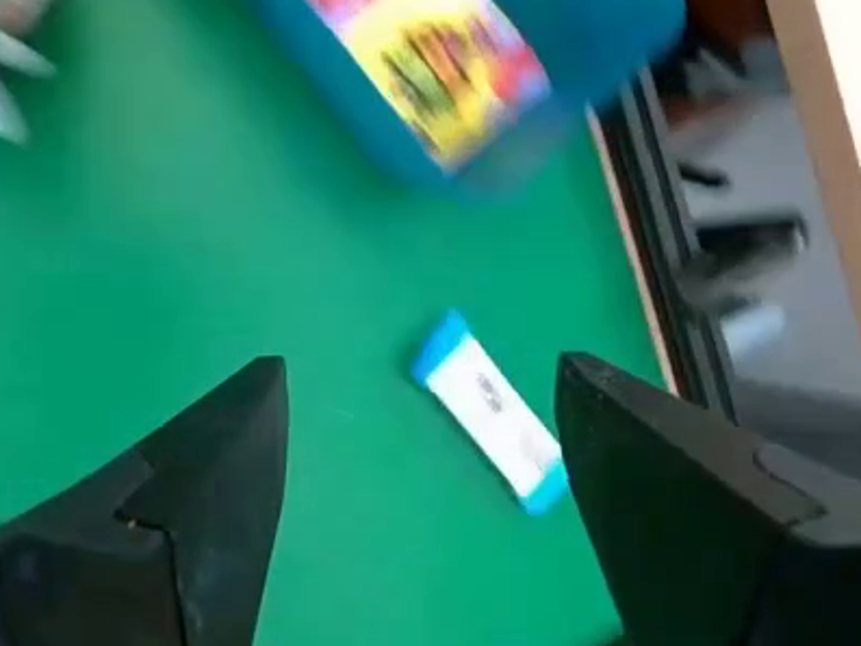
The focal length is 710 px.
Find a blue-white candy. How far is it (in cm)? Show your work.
Position in the image: (489, 406)
Endpoints: (469, 435), (517, 394)
Size in the image = √((517 − 469)² + (435 − 394)²) = 63 px
Actual size ≈ 2.9 cm
Distance = focal length × actual size / size in the image = 710 × 2.9 / 63 = 32.7 cm
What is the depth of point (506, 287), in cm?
31.9
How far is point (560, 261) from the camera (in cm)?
32.7
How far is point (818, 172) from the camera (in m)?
0.369
